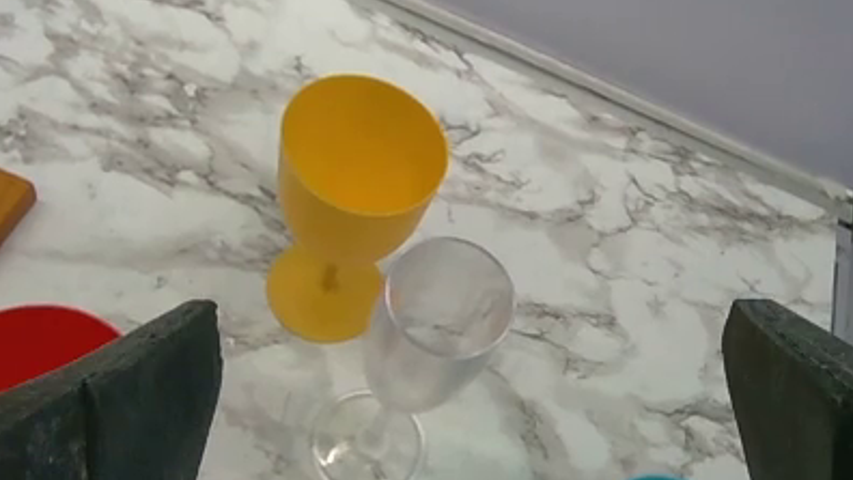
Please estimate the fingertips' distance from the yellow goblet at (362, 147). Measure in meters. 0.322 meters
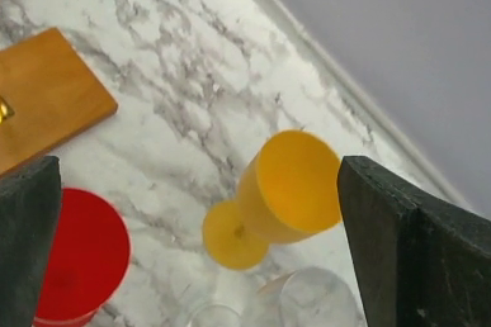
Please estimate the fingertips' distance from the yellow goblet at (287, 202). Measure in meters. 0.309 meters
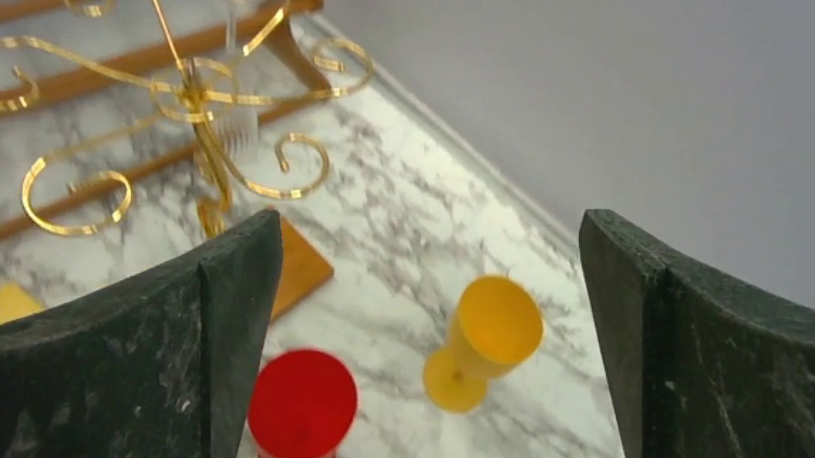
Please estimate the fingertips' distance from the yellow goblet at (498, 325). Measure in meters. 0.438 meters
